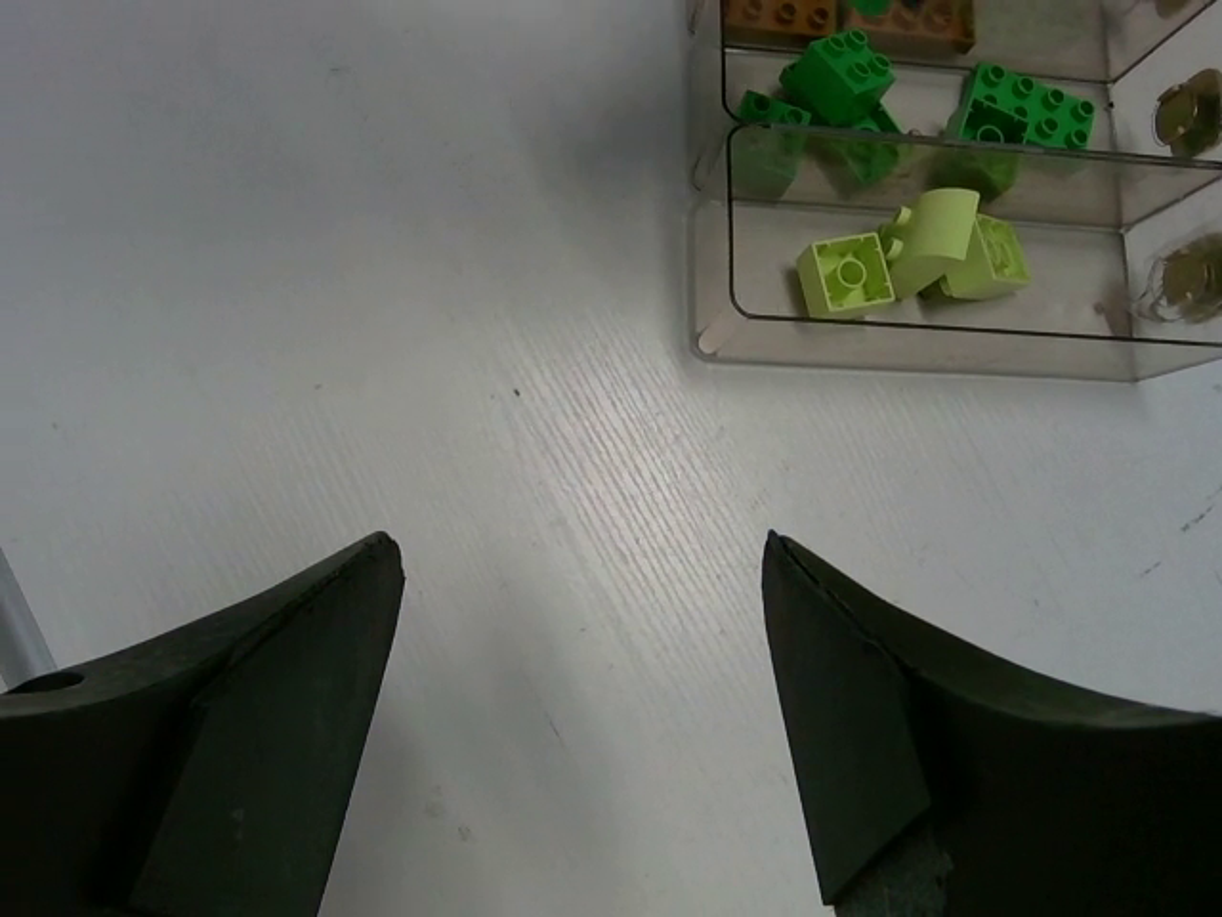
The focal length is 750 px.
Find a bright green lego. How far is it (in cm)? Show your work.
Pixel: (842, 272)
Edges: (802, 288), (887, 267)
Size in pixels = sqrt((887 - 802)**2 + (288 - 267)**2) = 88 px
True size ~ 3.7 cm
Distance from the camera = focal length * true size / size in pixels = 750 * 3.7 / 88 = 31.5 cm
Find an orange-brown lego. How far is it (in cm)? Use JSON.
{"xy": [940, 29], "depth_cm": 36.2}
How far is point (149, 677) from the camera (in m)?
0.077
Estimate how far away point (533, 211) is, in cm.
33.5
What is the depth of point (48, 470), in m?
0.294
